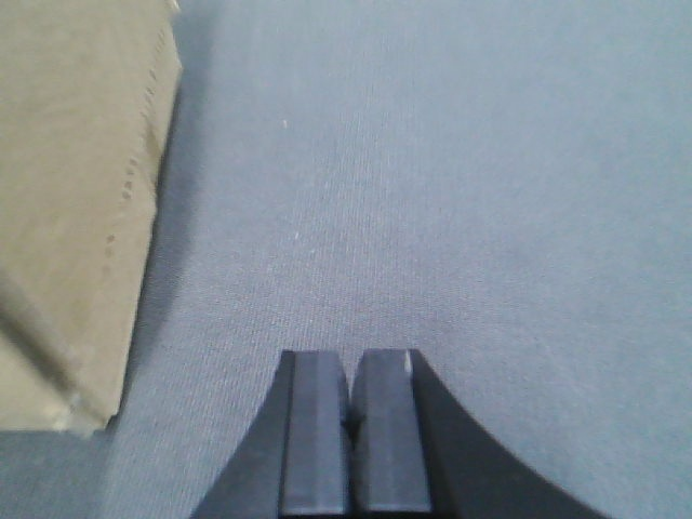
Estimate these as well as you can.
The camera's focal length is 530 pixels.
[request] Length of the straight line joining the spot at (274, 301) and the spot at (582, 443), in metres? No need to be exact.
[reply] 0.18 metres
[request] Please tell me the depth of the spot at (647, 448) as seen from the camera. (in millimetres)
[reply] 268 millimetres
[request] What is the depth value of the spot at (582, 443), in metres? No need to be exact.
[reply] 0.27 metres
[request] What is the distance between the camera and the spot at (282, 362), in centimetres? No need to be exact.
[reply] 10 centimetres
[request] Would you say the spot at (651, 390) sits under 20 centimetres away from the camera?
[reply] no
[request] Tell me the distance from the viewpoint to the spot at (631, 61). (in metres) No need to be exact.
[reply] 0.44 metres
